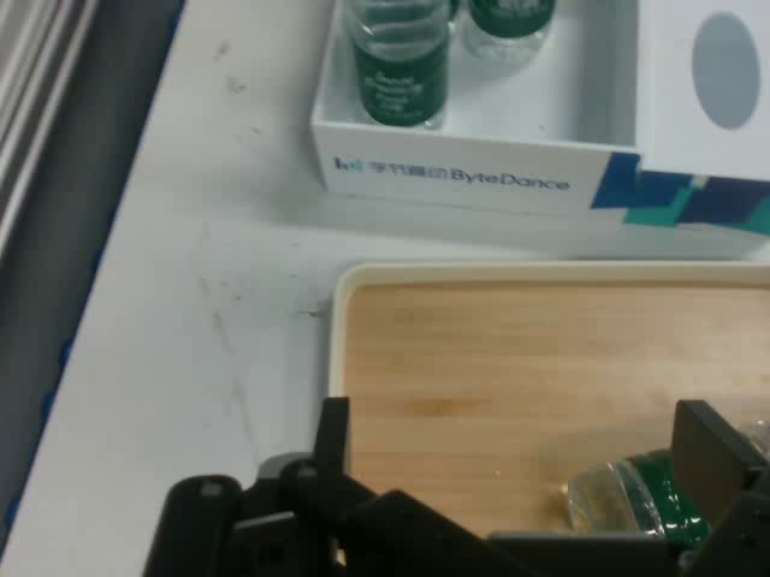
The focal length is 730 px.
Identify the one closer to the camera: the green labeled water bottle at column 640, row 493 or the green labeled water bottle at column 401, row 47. the green labeled water bottle at column 640, row 493
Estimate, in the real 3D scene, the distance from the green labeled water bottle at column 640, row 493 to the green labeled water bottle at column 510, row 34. 31.9 cm
